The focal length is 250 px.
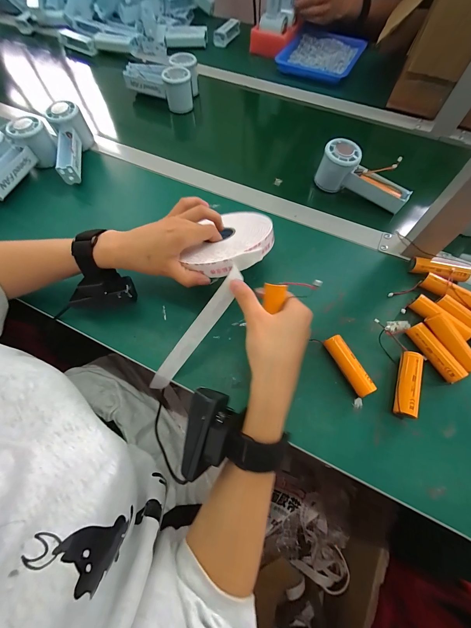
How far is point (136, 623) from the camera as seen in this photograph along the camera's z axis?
149 mm

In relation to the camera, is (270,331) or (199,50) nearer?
(270,331)

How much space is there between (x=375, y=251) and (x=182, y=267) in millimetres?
285

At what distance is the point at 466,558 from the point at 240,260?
109.7 cm

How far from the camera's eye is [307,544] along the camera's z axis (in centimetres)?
61.3

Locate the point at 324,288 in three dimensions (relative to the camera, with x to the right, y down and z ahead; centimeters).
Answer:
(12.3, -3.5, 35.3)

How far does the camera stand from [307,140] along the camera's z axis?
955 millimetres

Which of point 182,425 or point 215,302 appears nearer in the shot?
point 215,302

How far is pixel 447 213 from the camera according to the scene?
0.989 feet

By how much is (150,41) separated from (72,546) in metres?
0.938

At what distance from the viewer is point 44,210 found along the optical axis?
42.7 cm

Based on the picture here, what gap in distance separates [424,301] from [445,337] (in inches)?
2.01

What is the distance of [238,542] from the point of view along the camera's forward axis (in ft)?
0.685

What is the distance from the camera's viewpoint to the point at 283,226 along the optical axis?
0.407 meters

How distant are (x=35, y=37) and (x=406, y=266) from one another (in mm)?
1107

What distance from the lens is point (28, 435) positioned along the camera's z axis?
189 millimetres

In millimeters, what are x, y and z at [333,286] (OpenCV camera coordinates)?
(136, -39, 354)

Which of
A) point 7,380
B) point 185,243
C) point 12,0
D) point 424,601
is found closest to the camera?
point 7,380

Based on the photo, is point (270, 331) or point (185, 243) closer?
point (270, 331)

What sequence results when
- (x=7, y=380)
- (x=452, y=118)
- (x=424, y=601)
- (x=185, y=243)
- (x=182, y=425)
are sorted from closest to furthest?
(x=7, y=380) → (x=185, y=243) → (x=182, y=425) → (x=452, y=118) → (x=424, y=601)

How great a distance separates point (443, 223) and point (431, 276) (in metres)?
0.067

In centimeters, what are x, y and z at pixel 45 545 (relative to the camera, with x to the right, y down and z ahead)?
(-10.7, 13.0, 14.4)

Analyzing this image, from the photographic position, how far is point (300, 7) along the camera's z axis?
0.623 m
